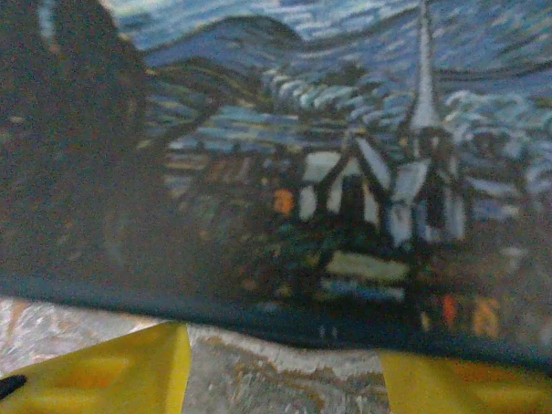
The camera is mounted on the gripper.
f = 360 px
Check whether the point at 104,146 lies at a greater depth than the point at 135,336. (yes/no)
No
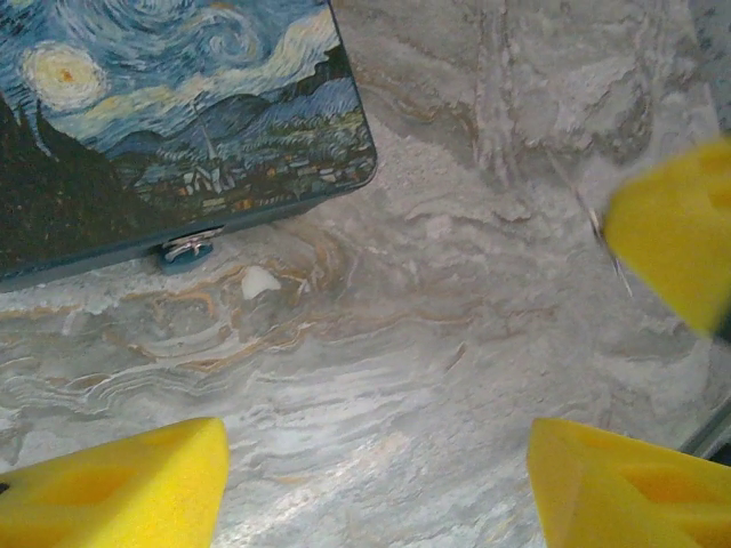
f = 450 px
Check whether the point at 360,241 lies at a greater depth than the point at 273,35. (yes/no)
Yes
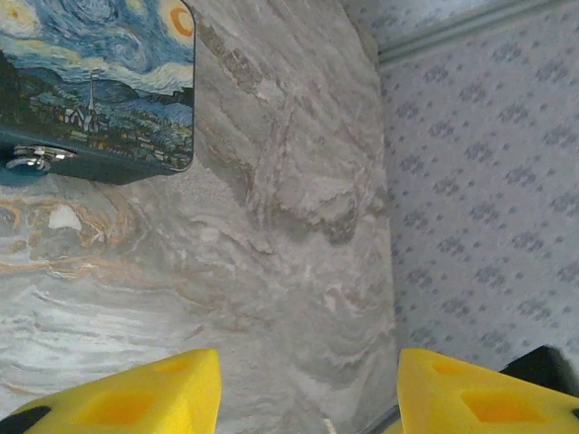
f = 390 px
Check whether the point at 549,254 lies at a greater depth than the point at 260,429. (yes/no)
Yes
